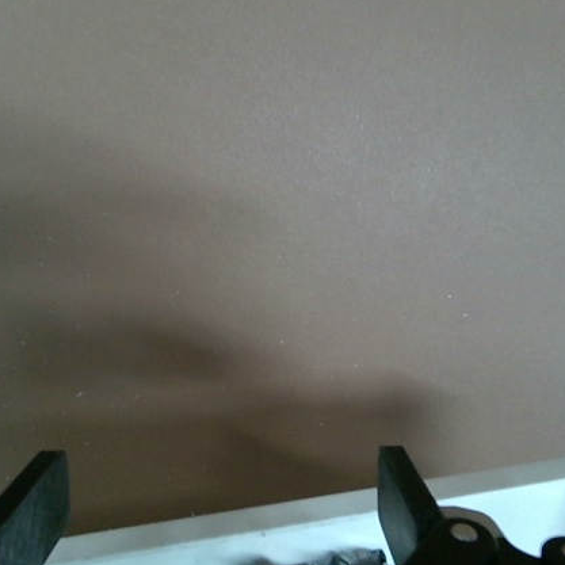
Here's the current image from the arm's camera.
What horizontal-and-vertical displacement aligns the gripper with the drawer at (363, 527)?
Right by 4.4 cm and down by 2.4 cm

